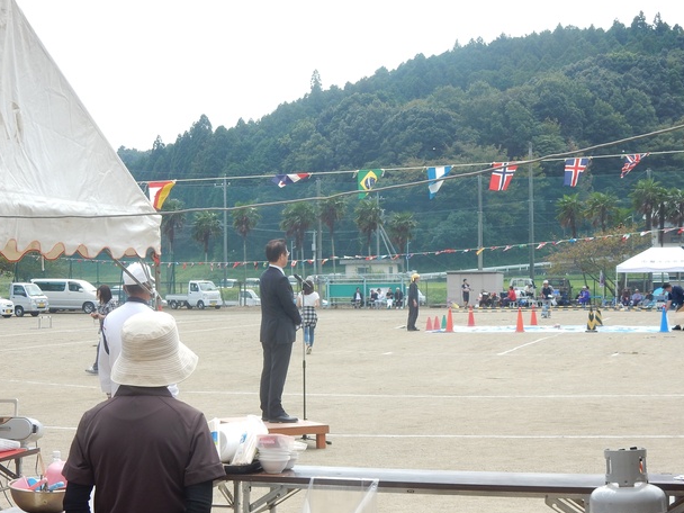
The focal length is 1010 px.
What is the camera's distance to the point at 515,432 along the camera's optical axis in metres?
11.2

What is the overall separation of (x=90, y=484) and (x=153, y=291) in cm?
506

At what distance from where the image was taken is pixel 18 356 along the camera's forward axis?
2426cm

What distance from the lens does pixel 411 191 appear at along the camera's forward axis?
7567 cm

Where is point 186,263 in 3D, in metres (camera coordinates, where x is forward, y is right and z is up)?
(69.31, -10.73, -0.50)

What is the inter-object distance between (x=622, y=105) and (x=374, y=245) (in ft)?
72.4

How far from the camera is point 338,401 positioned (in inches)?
576

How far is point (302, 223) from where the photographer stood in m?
76.9

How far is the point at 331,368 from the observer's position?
20.3 metres

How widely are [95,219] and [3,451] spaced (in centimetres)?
295

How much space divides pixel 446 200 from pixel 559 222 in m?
8.44

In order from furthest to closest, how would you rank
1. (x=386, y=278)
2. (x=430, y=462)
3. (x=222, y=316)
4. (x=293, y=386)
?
(x=386, y=278)
(x=222, y=316)
(x=293, y=386)
(x=430, y=462)

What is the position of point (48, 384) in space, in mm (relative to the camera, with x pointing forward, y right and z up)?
(17479, -5085, -2216)

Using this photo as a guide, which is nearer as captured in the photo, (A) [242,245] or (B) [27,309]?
(B) [27,309]

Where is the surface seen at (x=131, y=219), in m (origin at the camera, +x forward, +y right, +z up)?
(9.47, -1.98, 0.34)

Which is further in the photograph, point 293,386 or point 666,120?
point 666,120

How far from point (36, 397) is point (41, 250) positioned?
694 cm

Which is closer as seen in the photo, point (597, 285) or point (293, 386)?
point (293, 386)

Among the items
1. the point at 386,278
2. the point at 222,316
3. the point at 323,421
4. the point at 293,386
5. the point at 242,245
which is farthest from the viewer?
the point at 242,245

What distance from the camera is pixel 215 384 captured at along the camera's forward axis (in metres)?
17.2

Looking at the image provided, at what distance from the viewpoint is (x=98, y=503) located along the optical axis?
3.79 meters

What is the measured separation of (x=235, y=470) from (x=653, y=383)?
12.6 meters

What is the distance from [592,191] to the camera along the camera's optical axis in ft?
245
